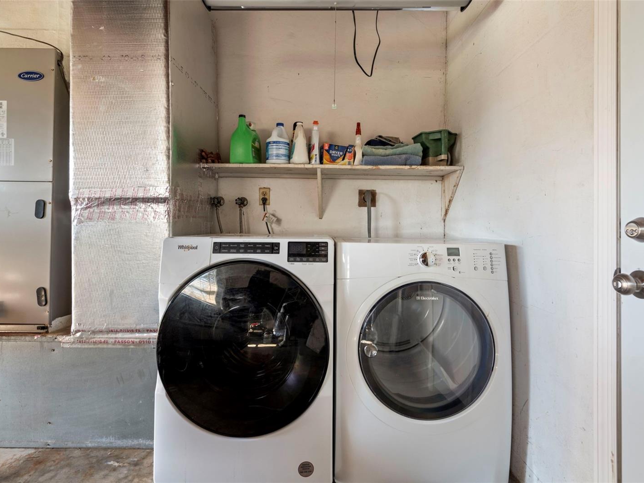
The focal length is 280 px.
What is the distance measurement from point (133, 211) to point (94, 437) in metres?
1.18

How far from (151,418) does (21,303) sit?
2.91ft

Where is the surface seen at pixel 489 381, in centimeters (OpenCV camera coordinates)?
(66, 55, 111)

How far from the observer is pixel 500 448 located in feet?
3.64

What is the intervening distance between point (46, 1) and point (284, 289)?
7.51 ft

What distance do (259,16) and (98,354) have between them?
218 cm

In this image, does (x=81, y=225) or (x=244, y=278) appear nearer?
(x=244, y=278)

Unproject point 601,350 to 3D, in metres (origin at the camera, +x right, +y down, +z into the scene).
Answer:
(0.86, 0.34, 0.86)

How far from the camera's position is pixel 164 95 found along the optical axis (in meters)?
1.29

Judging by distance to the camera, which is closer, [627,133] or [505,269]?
[627,133]

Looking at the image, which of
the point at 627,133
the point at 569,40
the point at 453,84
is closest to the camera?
the point at 627,133

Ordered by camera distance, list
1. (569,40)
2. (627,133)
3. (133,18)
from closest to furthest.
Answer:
(627,133) → (569,40) → (133,18)

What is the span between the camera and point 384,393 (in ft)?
3.63

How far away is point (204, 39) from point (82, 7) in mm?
550

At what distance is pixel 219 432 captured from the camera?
1.10 m

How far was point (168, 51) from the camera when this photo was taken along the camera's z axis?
129cm

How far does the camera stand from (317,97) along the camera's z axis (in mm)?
1836

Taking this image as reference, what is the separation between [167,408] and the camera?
1101 mm

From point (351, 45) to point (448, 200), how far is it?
1185 mm

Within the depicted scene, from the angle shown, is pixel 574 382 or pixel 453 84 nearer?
pixel 574 382

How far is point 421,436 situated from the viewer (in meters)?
1.09

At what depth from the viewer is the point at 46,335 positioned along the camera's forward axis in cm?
143

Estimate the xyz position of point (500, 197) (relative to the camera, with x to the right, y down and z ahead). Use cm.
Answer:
(83, -20, 130)
